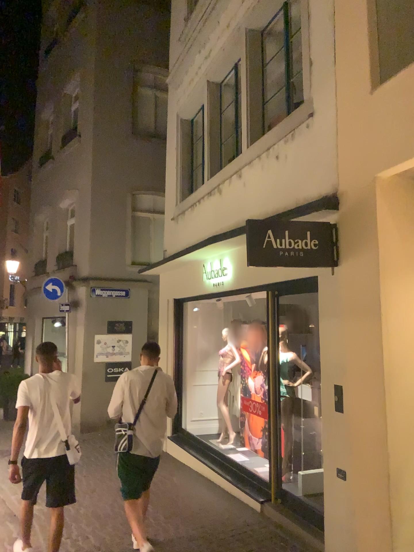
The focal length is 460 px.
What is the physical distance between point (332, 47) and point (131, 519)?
4212mm

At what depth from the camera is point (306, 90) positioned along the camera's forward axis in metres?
4.17

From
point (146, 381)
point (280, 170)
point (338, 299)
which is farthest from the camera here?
point (280, 170)

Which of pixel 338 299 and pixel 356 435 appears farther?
pixel 338 299

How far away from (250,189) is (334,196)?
1.26 metres

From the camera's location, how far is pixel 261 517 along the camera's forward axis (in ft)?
14.8

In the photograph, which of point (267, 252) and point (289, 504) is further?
point (289, 504)

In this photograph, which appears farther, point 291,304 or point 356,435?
point 291,304

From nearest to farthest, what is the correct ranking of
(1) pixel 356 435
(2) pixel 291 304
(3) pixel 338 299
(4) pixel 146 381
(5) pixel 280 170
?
(1) pixel 356 435 → (3) pixel 338 299 → (4) pixel 146 381 → (5) pixel 280 170 → (2) pixel 291 304

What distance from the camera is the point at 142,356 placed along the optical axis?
13.2 ft

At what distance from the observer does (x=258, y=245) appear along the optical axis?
3.72 metres

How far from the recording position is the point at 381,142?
3223 millimetres

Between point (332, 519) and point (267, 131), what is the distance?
3597 mm

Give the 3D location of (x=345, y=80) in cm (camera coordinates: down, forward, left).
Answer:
(-148, 359, -108)

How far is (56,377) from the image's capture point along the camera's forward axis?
3.73 m

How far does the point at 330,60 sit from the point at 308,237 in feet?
5.20

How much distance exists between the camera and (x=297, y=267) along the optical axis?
369cm

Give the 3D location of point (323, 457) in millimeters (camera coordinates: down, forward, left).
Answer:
(1483, 3645, -930)

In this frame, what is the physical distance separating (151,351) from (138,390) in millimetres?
347

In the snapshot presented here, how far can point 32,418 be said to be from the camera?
364 cm

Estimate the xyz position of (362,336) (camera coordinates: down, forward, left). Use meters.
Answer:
(0.48, 3.34, -1.13)

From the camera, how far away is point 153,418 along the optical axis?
3.83 metres

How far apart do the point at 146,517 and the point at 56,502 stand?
114 cm
